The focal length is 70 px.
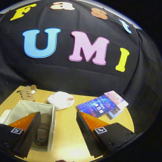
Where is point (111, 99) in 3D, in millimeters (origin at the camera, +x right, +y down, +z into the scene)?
(275, 176, 578)

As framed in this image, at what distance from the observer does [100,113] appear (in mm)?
451

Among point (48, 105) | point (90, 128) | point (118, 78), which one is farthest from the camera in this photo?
point (118, 78)

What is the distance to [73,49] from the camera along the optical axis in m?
0.56

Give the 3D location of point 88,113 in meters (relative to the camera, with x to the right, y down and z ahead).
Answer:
(0.060, 0.245, 0.454)

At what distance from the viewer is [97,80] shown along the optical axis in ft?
2.48

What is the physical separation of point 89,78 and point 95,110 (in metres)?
0.35

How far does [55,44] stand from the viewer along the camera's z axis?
50.5cm

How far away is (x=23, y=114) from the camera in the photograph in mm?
279

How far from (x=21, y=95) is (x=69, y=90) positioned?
1.585 feet

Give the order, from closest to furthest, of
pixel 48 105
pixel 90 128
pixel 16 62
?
1. pixel 90 128
2. pixel 48 105
3. pixel 16 62

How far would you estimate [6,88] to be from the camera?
56.6cm

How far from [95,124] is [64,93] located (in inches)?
16.28

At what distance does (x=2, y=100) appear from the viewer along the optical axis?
0.50m

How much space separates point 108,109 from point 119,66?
0.54 m

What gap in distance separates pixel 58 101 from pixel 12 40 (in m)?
0.78

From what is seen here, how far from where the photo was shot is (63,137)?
0.936 feet

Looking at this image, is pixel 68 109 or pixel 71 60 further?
pixel 71 60

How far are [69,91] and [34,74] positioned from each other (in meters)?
0.40

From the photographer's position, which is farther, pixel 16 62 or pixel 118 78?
pixel 118 78

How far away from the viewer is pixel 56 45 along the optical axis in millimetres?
513

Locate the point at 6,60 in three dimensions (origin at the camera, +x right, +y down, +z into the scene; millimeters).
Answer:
(-744, -275, 444)

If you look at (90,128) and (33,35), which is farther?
(33,35)
